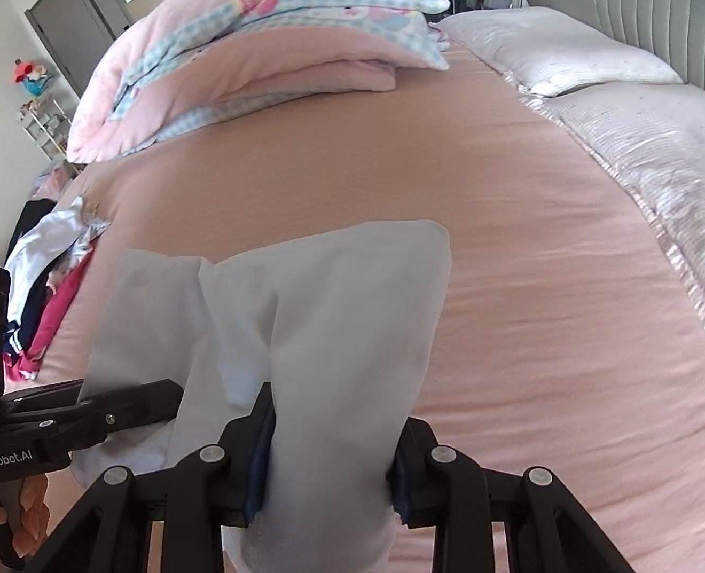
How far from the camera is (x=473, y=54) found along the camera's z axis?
58.7cm

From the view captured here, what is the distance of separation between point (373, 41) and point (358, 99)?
0.377 feet

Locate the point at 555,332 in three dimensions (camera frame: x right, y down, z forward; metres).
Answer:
(0.154, 0.032, 0.212)

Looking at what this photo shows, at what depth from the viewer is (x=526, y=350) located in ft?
0.694

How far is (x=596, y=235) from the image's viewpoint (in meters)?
0.250

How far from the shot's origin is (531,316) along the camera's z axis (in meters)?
0.226

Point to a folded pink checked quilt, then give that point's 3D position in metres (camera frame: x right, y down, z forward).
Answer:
(251, 42), at (-0.172, -0.448, 0.456)

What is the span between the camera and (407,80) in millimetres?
535

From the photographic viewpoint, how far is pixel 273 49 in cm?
46.1

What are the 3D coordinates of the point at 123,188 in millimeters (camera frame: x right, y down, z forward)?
(-552, -250, 638)

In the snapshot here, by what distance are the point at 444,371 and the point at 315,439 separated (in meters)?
0.161

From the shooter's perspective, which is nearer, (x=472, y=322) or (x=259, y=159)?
(x=472, y=322)

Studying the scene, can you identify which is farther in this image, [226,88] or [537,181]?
[226,88]

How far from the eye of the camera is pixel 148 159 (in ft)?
2.284

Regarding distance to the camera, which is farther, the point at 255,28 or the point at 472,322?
the point at 255,28

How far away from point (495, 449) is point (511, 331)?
0.088 meters

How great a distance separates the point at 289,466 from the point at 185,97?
2.340 feet

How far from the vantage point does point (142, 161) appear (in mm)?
711
